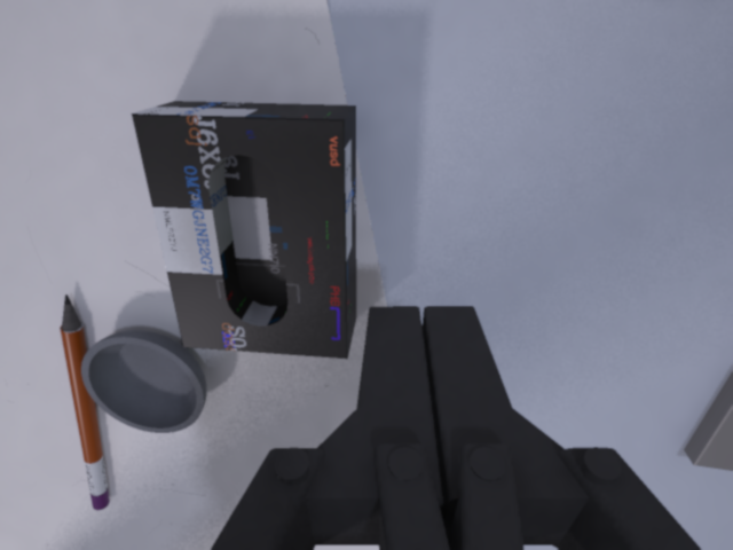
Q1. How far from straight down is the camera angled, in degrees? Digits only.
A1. 29

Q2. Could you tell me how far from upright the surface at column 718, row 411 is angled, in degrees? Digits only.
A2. 0

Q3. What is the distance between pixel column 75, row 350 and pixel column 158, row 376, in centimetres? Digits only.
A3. 3.5

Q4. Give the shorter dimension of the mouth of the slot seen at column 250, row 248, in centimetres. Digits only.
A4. 2.1

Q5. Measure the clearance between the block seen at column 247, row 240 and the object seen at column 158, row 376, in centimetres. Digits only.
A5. 1.6

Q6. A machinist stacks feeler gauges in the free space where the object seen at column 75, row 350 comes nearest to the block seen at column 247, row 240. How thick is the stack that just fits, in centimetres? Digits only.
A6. 5.7

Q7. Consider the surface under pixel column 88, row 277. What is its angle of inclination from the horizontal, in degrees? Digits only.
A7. 0

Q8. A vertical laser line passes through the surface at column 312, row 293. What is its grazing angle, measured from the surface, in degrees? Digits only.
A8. 90

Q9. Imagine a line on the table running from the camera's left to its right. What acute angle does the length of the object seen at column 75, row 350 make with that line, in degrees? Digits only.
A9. 80

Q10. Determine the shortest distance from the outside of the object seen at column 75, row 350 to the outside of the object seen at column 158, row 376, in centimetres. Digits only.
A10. 0.7

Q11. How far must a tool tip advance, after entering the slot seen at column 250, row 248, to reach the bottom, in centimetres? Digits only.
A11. 1.2

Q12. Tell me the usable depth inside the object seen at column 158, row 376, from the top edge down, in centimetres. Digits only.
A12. 1.2

